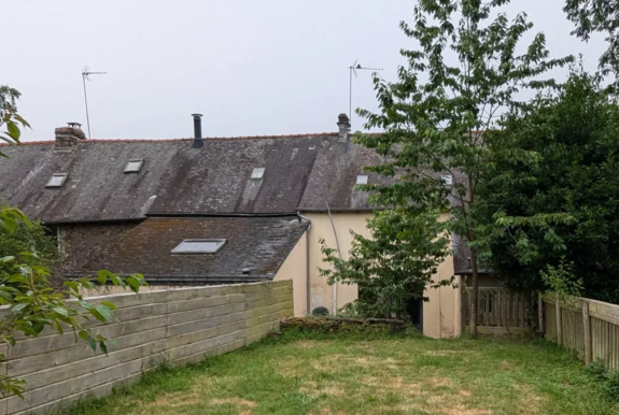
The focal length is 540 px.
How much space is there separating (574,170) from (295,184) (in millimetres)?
10901

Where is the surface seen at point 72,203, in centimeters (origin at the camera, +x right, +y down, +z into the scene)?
(-828, 5, 2066)

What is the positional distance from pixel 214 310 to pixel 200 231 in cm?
868

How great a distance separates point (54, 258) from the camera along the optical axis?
49.8 ft

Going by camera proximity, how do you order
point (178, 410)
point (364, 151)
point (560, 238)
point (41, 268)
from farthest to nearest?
1. point (364, 151)
2. point (560, 238)
3. point (178, 410)
4. point (41, 268)

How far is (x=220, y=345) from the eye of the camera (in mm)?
9138

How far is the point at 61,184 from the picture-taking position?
21.7m

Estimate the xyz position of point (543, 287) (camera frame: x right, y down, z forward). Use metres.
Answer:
(4.81, 1.64, 10.39)

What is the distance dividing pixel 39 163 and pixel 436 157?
17.7 metres

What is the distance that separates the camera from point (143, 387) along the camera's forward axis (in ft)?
21.8

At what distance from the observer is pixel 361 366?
797cm

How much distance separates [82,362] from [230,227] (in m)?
11.8

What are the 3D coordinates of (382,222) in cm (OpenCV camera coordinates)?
(165, 36, 1174)

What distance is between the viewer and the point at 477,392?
20.0 feet

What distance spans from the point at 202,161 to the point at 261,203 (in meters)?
3.88

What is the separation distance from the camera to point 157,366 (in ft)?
24.3

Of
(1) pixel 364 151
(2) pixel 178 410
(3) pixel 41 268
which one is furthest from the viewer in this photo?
(1) pixel 364 151

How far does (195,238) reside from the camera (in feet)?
56.1

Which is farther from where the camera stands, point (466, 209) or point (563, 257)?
point (466, 209)

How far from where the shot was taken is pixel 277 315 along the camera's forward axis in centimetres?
1177

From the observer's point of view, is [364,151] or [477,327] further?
[364,151]

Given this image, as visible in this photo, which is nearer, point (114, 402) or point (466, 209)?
point (114, 402)

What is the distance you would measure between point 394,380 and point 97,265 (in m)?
13.0
